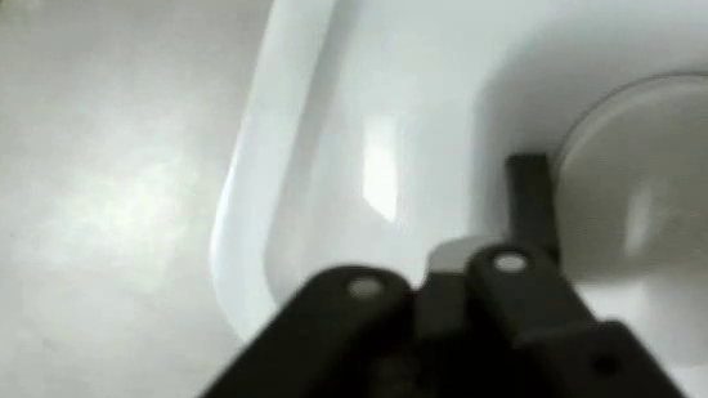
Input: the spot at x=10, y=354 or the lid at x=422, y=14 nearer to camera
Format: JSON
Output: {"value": "lid at x=422, y=14"}
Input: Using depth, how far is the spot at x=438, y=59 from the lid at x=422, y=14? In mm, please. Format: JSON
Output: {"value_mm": 9}
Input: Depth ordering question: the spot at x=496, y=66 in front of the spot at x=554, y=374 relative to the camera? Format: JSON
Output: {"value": false}
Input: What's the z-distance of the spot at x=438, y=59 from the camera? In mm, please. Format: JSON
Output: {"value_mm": 173}
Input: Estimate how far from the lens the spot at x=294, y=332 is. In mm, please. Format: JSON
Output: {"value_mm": 113}
